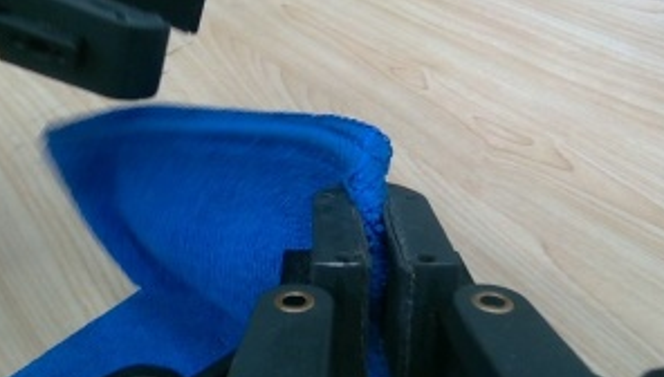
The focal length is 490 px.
Which one is less deep in the scene, the desk at 568,68 or point 640,176?

When the desk at 568,68 and point 640,176 are compared by distance to the camera, the closer is point 640,176.

So how far away from us is point 299,225 in this picture? Answer in m. Roughly is fine.

Point 299,225 lies at roughly 0.11m from the camera.

depth from camera for point 508,59
Answer in m. Roughly is fine.

Point 508,59 appears at a camera distance of 0.32m.

Which is closer: point 301,10, point 158,97?

In the comparison between point 301,10 and point 158,97, the closer to the camera is point 158,97.

Depth-wise, point 104,357 or point 19,108: which comes first?

In the depth comparison of point 104,357 and point 19,108, the closer one is point 104,357.

